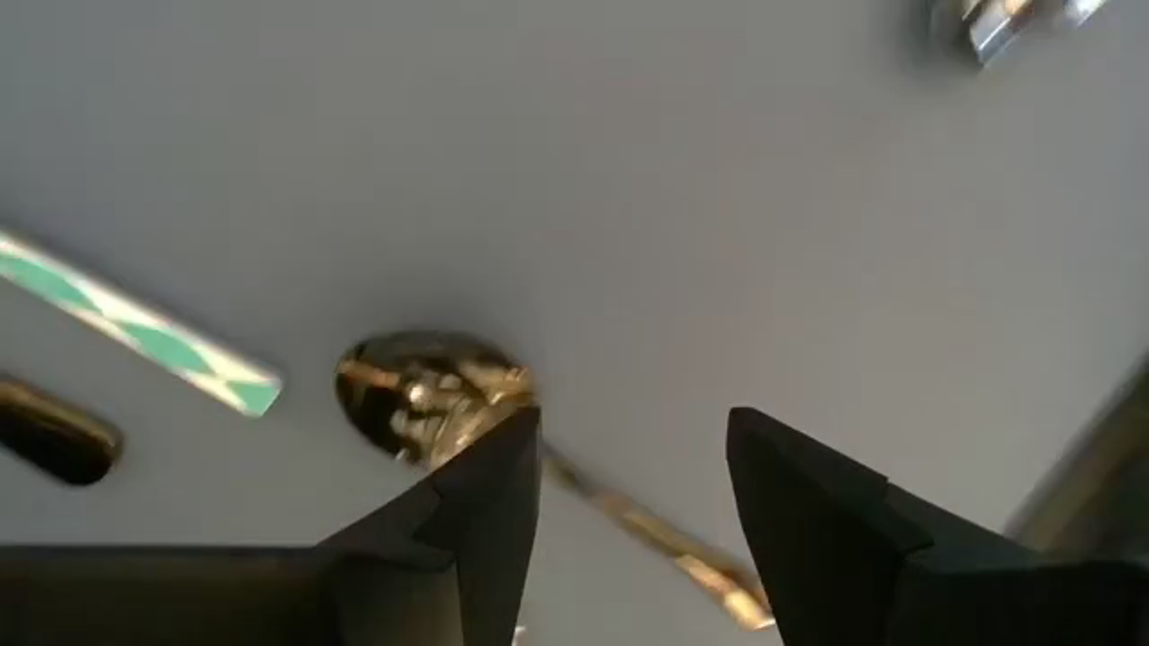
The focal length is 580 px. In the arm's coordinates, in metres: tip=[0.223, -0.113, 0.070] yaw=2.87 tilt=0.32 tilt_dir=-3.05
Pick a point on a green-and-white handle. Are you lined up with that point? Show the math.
Green-and-white handle: pixel (198, 359)
Spot straight below the gripper: (545, 341)
Gap right in the image ≈ -0.091 m
Gap up in the image ≈ 0.003 m
Image right, in the arm's axes = (cos(yaw), sin(yaw)) = (cos(2.87), sin(2.87)) = (-0.963, 0.268)
Image up, in the arm's axes = (-sin(yaw), cos(yaw)) = (-0.268, -0.963)
Move = gap right × image right + gap up × image up = -0.091 × (-0.963, 0.268) + 0.003 × (-0.268, -0.963) = (0.087, -0.027) m
Goal = tip + move = (0.223, -0.113) + (0.087, -0.027) = (0.310, -0.140) m
Length of the move = √(0.087² + (-0.027)²) = 0.091 m
Lined up (within 0.02 m)? 0.091 ≥ 0.02, so no
